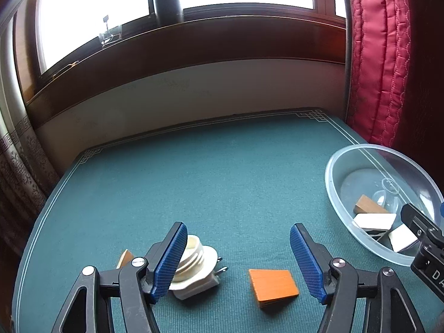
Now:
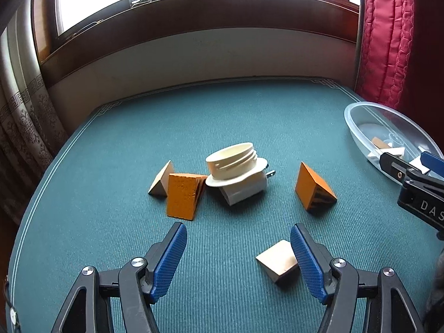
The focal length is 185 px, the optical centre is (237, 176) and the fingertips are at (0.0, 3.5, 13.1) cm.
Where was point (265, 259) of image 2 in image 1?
out of view
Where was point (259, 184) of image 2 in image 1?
[208, 283]
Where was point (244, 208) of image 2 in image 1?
[196, 303]
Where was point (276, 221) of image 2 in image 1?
[226, 318]
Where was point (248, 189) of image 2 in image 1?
[197, 288]
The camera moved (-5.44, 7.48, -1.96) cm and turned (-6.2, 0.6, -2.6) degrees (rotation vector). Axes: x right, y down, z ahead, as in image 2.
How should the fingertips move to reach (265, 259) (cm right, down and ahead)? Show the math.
Match in image 1: out of view, so can't triangulate
Estimated depth: about 13.4 cm
Right of the camera: about 2.2 cm
Down from the camera: about 6.5 cm
From the fingertips = (right, down, depth) - fingertips = (2.2, 6.5, 13.4) - (0.0, 3.5, 13.1) = (2.2, 3.0, 0.3) cm
Between the fingers? no
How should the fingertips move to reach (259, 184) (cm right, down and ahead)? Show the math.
Match in image 1: (208, 283)
Lens distortion: too large to triangulate
Estimated depth: about 17.9 cm
Right of the camera = (x - centre x) * depth / focal length = (259 - 237) * 17.9 / 185 = 2.1 cm
Down from the camera = (y - centre y) * depth / focal length = (184 - 176) * 17.9 / 185 = 0.8 cm
From the fingertips = (right, down, depth) - fingertips = (2.1, 0.8, 17.9) - (0.0, 3.5, 13.1) = (2.1, -2.7, 4.8) cm
Between the fingers? no
